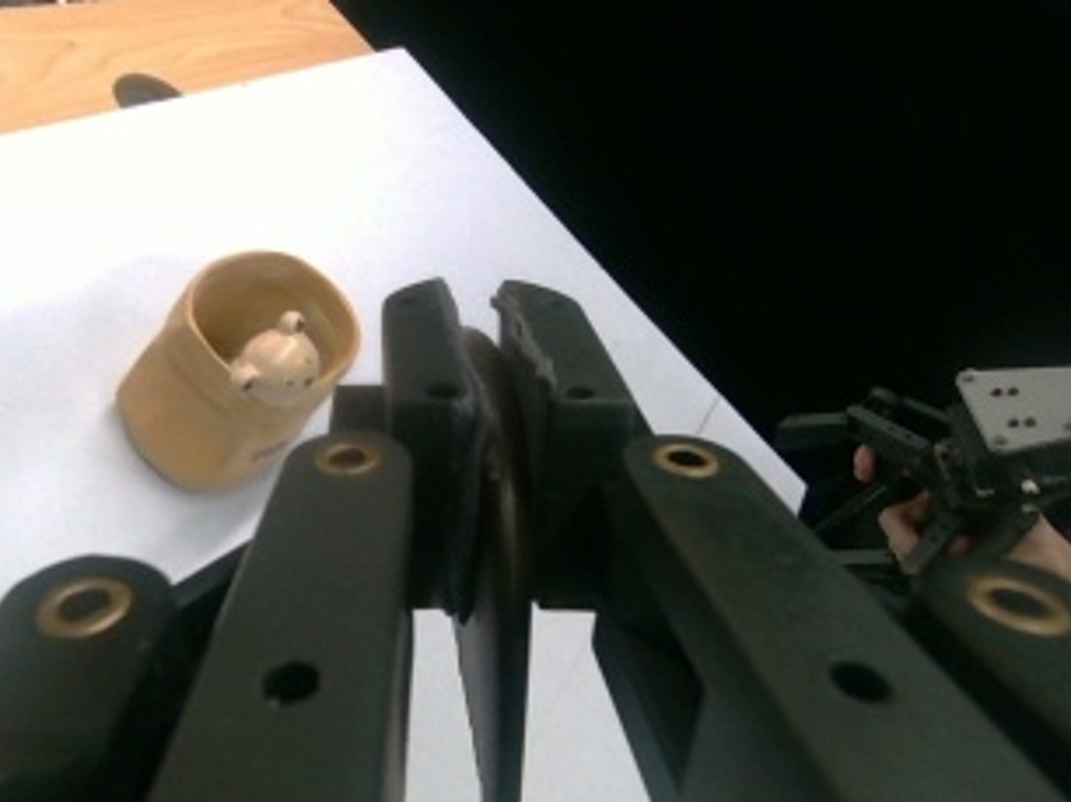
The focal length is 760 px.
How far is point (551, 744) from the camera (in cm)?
36.9
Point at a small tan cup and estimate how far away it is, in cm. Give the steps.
Location: (208, 432)
Edges: (168, 473), (308, 268)
Span in the image = sqrt((308 - 168)**2 + (473 - 268)**2) = 248 px
Real span ~ 10.4 cm
Depth = focal length * real span / span in the image = 760 * 10.4 / 248 = 31.9 cm
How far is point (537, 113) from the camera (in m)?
1.01
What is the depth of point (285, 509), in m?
0.07
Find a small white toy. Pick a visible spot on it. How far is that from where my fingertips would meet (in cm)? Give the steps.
Where the fingertips would meet: pixel (457, 387), depth ~ 10.8 cm
Small white toy: pixel (278, 365), depth ~ 26.2 cm
Ahead = object depth - fingertip depth = 26.2 - 10.8 = 15.4 cm
Right of the fingertips ~ -5.5 cm
Down from the fingertips ~ -1.4 cm
Distance = sqrt(ahead**2 + right**2 + down**2) = sqrt(15.4**2 + (-5.5)**2 + (-1.4)**2) = 16.4 cm
